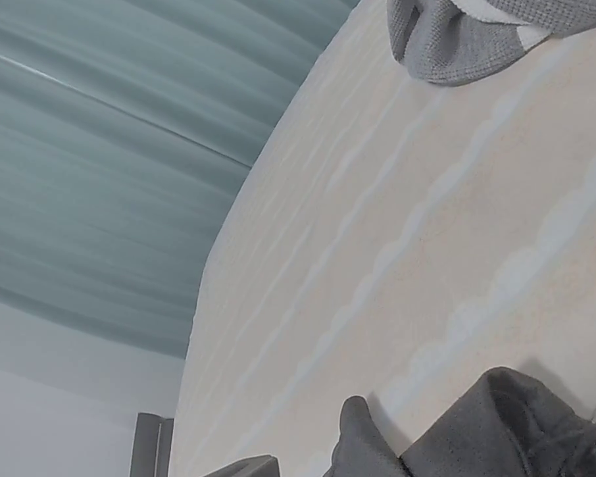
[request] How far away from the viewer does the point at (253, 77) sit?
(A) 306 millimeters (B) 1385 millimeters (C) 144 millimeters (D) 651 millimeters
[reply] B
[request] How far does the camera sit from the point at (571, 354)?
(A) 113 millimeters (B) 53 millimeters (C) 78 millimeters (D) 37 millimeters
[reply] C
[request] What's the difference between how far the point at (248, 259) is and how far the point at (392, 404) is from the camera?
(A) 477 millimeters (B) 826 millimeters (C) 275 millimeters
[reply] A
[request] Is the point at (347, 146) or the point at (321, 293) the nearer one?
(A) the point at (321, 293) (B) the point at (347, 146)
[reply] A
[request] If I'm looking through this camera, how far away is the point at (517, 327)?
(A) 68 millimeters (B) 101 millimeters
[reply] B
